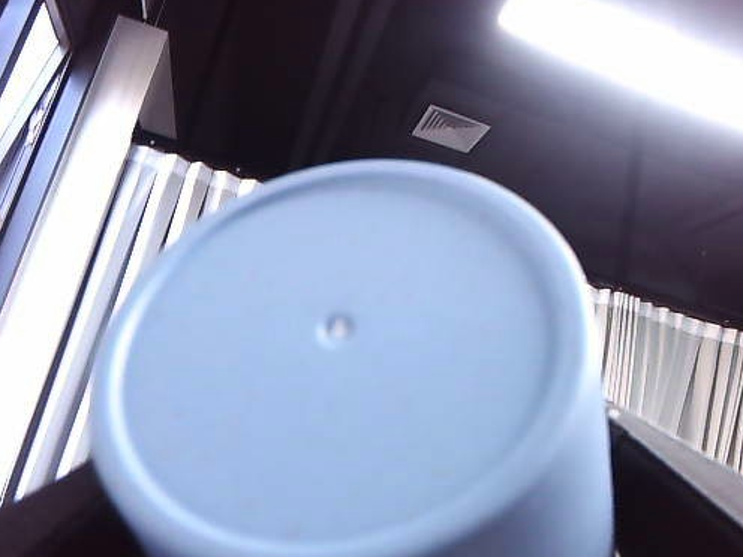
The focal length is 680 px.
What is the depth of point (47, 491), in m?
0.093
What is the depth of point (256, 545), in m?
0.070
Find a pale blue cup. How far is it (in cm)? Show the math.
Position in the image: (340, 373)
Opposite edges: (92, 400), (602, 400)
Size in pixels = 602 - 92 = 510 px
True size ≈ 6.2 cm
Depth = focal length × true size / size in pixels = 680 × 6.2 / 510 = 8.3 cm
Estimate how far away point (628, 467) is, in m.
0.114
